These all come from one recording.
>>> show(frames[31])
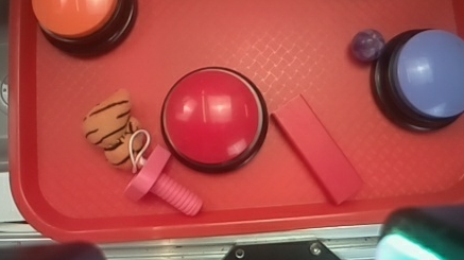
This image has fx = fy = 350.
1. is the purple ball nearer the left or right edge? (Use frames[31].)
Right.
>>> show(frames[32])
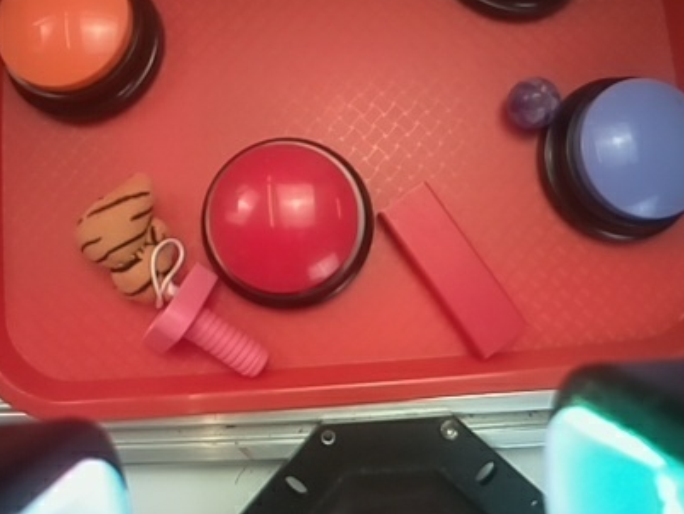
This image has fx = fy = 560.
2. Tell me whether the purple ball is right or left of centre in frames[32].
Right.
